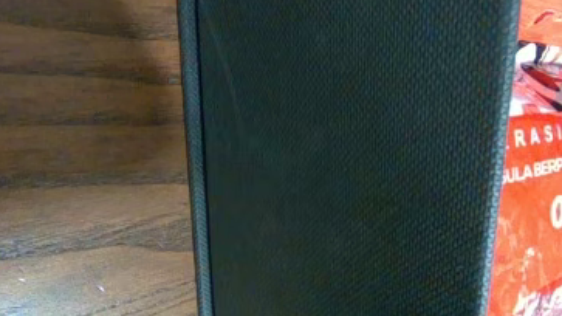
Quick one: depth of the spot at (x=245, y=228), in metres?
About 0.105 metres.
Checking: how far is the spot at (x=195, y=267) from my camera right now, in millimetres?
About 125 millimetres.
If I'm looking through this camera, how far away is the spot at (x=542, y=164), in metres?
About 0.091 metres.
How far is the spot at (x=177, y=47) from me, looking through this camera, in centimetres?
About 11.7 centimetres.
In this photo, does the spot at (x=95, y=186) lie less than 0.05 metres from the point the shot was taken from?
Nope.
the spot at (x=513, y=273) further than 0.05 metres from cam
Yep.
